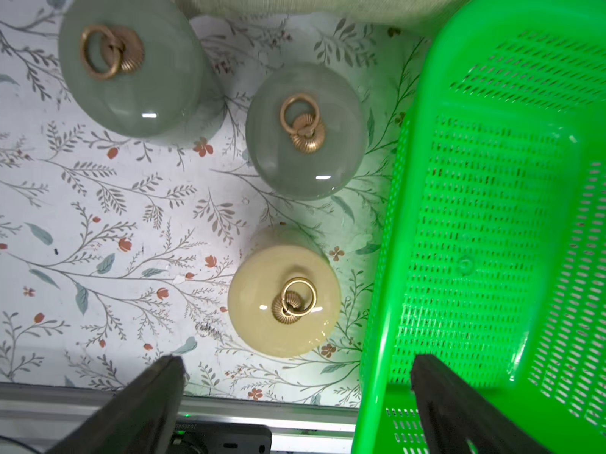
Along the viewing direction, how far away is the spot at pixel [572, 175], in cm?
26.7 cm.
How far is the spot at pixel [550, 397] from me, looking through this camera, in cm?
27.7 cm.
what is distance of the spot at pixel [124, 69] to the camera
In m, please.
0.137 m.
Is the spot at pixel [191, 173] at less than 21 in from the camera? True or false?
True.
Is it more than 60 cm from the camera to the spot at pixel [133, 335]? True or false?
False.
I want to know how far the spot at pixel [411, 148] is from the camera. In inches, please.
6.2 in.
